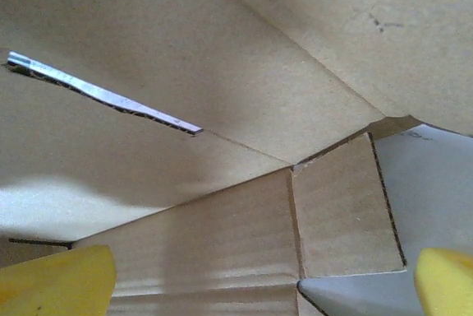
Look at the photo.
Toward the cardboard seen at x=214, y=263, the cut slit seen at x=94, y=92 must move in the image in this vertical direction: down.
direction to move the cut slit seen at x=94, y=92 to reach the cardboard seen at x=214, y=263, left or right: right
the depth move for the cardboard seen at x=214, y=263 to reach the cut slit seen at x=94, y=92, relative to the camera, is closer
